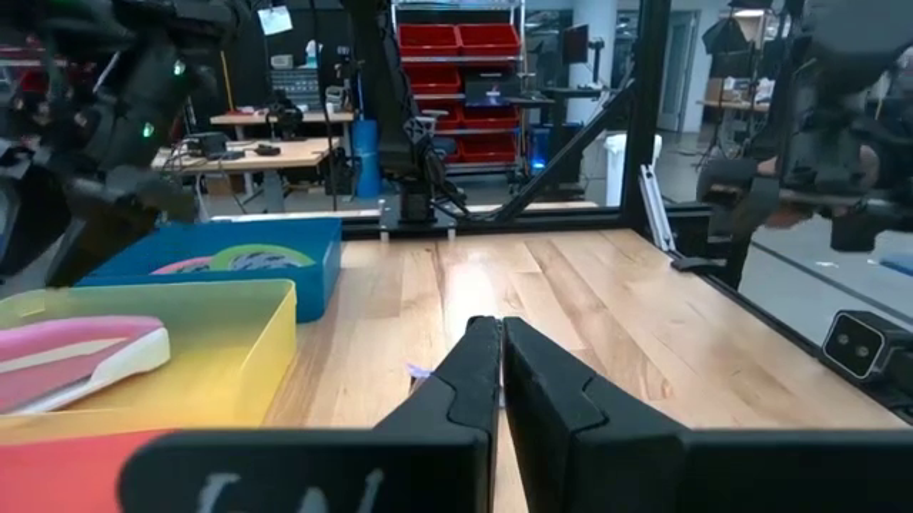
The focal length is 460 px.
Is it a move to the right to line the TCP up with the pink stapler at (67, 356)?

no

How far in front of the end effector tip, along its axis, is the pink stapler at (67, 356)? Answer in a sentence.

The forward offset of the pink stapler at (67, 356) from the gripper's fingertips along the tool axis is 213 mm.

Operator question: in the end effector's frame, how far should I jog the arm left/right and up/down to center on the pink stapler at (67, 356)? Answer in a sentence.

To line the gripper up with the pink stapler at (67, 356) in its own frame, it should move 318 mm to the left and 138 mm down.

